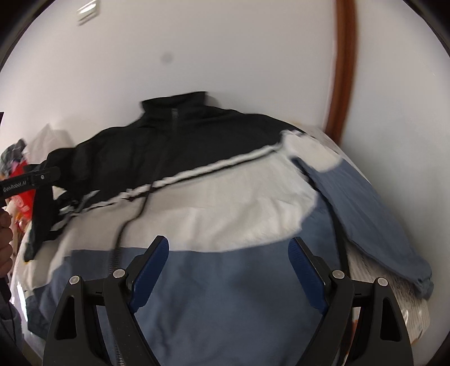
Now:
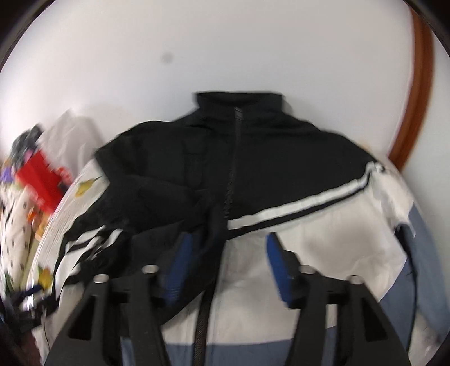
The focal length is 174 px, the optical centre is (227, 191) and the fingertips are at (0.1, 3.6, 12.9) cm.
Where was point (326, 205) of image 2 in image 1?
[236, 165]
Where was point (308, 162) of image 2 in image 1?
[225, 138]
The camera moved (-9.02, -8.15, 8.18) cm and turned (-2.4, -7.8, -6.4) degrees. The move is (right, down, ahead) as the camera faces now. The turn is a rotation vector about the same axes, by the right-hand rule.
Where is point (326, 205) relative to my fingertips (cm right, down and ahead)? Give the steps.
In image 1: (236, 165)
Lens distortion: too large to triangulate
Depth by eye ≈ 24.2 cm
Right of the camera ≈ 15.6 cm
Down from the camera ≈ 2.3 cm
Offset = (right, down, depth) − fingertips = (15.6, 2.3, 24.2) − (0.1, 3.6, 12.9) = (15.5, -1.3, 11.3) cm
Between the fingers? no
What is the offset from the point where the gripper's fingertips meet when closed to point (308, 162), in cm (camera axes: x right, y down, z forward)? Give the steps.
In image 1: (225, 138)
Lens distortion: too large to triangulate
Depth by eye ≈ 30.4 cm
Right of the camera ≈ 15.3 cm
Down from the camera ≈ -5.4 cm
Offset = (right, down, depth) − fingertips = (15.3, -5.4, 30.4) − (0.1, 3.6, 12.9) = (15.2, -9.0, 17.5) cm
Between the fingers? no
